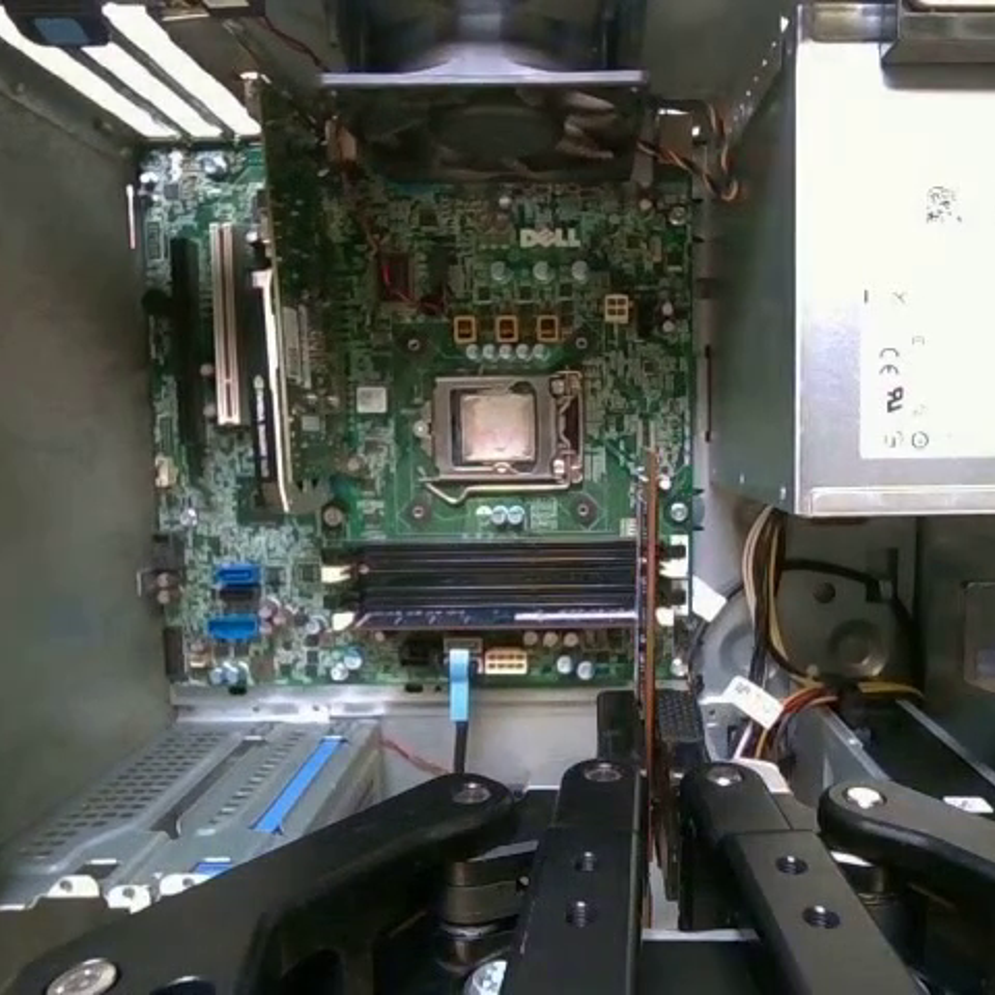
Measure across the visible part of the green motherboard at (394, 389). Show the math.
Real size ≈ 24.4 cm
Edge pixels: (154, 393), (693, 386)
Apparent size = √((693 − 154)² + (393 − 386)²) = 539 px
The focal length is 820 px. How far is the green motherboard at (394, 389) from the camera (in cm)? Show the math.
Depth = focal length × real size ÷ apparent size = 820 × 24.4 ÷ 539 = 37.1 cm
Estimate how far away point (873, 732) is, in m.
0.317
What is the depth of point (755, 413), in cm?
28.3
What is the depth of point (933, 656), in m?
0.367
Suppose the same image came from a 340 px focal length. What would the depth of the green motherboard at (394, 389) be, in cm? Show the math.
Depth = focal length × real size ÷ apparent size = 340 × 24.4 ÷ 539 = 15.4 cm
